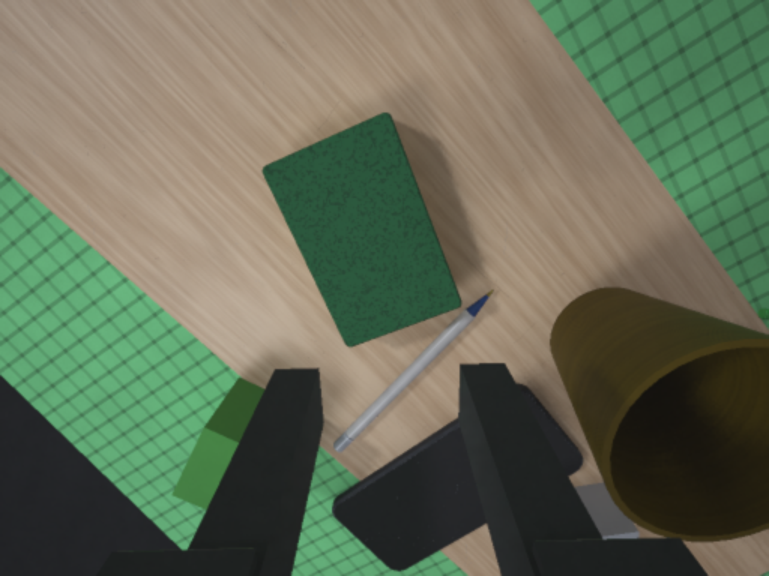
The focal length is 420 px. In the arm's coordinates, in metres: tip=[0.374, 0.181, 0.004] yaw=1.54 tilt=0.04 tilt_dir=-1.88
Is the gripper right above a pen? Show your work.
Pen: at (410, 374)
Where the gripper would land: (393, 298)
Offset right in the image: about 0.009 m
Offset up in the image: about -0.055 m
Image right, in the arm's axes = (cos(yaw), sin(yaw)) = (cos(1.54), sin(1.54)) = (0.031, 1.000)
Image up, in the arm's axes = (-sin(yaw), cos(yaw)) = (-1.000, 0.031)
Move = offset right * image right + offset up * image up = 0.009 * (0.031, 1.000) + (-0.055) * (-1.000, 0.031) = (0.055, 0.007) m
Target = tip + move = (0.374, 0.181) + (0.055, 0.007) = (0.429, 0.188) m
Distance to move = sqrt(0.055^2 + 0.007^2) = 0.055 m
Lined up (within 0.02 m)? 0.055 >= 0.02, so no
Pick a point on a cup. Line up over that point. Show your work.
Cup: at (679, 425)
Where the gripper would land: (393, 298)
Offset right in the image: about 0.143 m
Offset up in the image: about -0.064 m
Image right, in the arm's axes = (cos(yaw), sin(yaw)) = (cos(1.54), sin(1.54)) = (0.031, 1.000)
Image up, in the arm's axes = (-sin(yaw), cos(yaw)) = (-1.000, 0.031)
Move = offset right * image right + offset up * image up = 0.143 * (0.031, 1.000) + (-0.064) * (-1.000, 0.031) = (0.068, 0.141) m
Target = tip + move = (0.374, 0.181) + (0.068, 0.141) = (0.442, 0.322) m
Distance to move = sqrt(0.068^2 + 0.141^2) = 0.157 m
Already lined up (within 0.02 m)? 0.157 >= 0.02, so no
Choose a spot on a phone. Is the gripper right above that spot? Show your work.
Phone: at (430, 494)
Where the gripper would land: (393, 298)
Offset right in the image: about 0.021 m
Offset up in the image: about -0.143 m
Image right, in the arm's axes = (cos(yaw), sin(yaw)) = (cos(1.54), sin(1.54)) = (0.031, 1.000)
Image up, in the arm's axes = (-sin(yaw), cos(yaw)) = (-1.000, 0.031)
Move = offset right * image right + offset up * image up = 0.021 * (0.031, 1.000) + (-0.143) * (-1.000, 0.031) = (0.144, 0.017) m
Target = tip + move = (0.374, 0.181) + (0.144, 0.017) = (0.518, 0.198) m
Distance to move = sqrt(0.144^2 + 0.017^2) = 0.145 m
Lined up (within 0.02 m)? 0.145 >= 0.02, so no
